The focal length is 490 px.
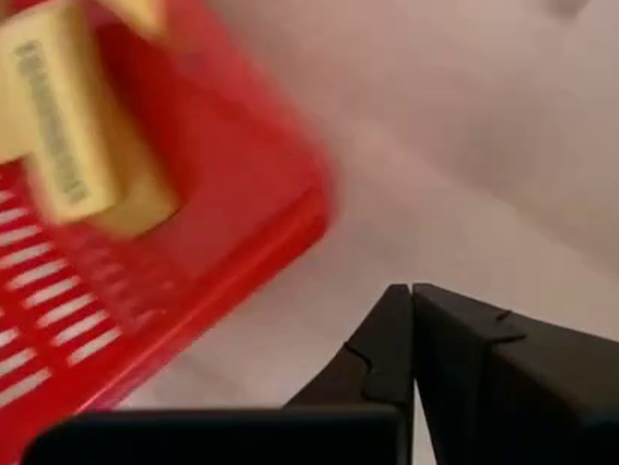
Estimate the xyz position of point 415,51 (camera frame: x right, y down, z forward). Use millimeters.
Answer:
(28, -47, 124)

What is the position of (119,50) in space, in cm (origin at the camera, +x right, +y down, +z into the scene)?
(-5.5, -5.3, 14.9)

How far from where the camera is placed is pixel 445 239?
0.425 ft

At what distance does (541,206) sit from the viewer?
0.120 m

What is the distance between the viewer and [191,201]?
0.495ft

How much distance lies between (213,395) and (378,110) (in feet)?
0.339

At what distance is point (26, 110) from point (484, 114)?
12.1cm

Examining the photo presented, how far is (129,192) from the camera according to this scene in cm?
14.4

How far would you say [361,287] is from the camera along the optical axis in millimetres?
140

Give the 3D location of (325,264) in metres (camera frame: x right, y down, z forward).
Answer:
(0.005, 0.009, 0.142)

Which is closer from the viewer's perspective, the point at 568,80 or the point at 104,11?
the point at 568,80

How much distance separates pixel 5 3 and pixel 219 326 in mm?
114

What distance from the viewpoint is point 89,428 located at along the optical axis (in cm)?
3.7

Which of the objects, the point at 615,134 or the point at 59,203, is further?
the point at 59,203

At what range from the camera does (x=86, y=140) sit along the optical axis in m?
0.137

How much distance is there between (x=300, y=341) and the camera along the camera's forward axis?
14.9cm

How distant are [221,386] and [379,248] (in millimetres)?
70

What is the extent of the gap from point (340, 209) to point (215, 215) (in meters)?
0.039

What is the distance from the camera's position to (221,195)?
14.8 centimetres

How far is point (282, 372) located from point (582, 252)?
93 millimetres
